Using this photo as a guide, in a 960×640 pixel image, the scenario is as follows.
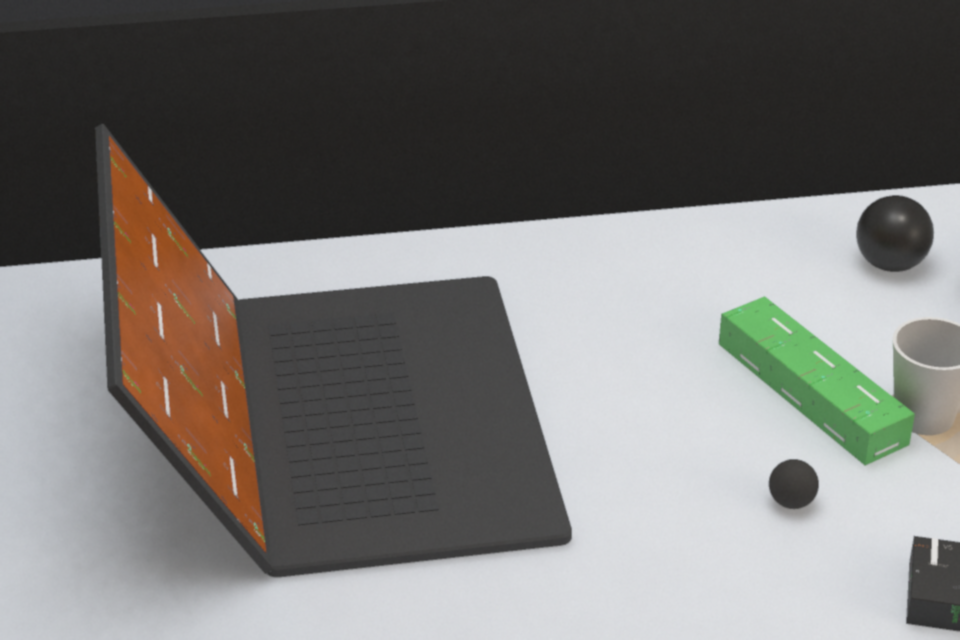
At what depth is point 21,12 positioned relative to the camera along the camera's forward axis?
374.3cm

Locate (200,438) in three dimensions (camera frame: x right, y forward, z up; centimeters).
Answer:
(-21.1, 159.0, -8.9)

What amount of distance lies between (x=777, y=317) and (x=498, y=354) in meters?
0.244

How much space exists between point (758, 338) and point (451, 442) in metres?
0.285

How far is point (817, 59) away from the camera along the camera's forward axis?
7.227ft

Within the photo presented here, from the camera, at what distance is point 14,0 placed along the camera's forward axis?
3778 millimetres

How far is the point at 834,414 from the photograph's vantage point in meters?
1.735

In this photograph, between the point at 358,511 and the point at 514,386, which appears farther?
the point at 514,386

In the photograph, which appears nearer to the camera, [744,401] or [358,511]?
[358,511]

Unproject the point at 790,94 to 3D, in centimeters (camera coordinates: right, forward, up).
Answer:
(32.8, 222.4, 23.8)

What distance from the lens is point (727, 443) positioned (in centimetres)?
174.4

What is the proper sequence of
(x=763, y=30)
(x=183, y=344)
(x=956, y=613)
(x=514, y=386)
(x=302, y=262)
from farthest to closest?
(x=763, y=30) > (x=302, y=262) > (x=514, y=386) > (x=183, y=344) > (x=956, y=613)

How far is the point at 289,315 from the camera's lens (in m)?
1.862

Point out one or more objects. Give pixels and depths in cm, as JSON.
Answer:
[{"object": "ball", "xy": [895, 233], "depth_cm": 189.5}]

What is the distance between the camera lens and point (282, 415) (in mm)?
1749

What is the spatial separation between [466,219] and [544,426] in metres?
0.533

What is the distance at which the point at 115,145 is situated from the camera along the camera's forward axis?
175.5cm

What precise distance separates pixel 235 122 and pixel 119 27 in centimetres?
15.8
